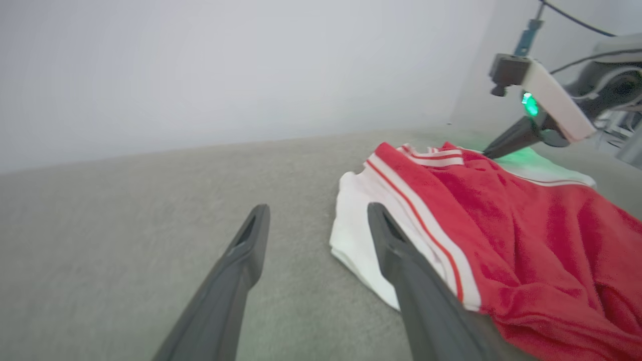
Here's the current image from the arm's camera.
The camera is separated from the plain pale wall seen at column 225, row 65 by 41.2 cm.
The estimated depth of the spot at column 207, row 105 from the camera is 43.5 cm.
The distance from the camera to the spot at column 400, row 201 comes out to 22.3 cm.
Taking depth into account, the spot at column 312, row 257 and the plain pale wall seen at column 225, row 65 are 36.6 cm apart.
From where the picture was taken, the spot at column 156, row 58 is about 36.9 cm away.
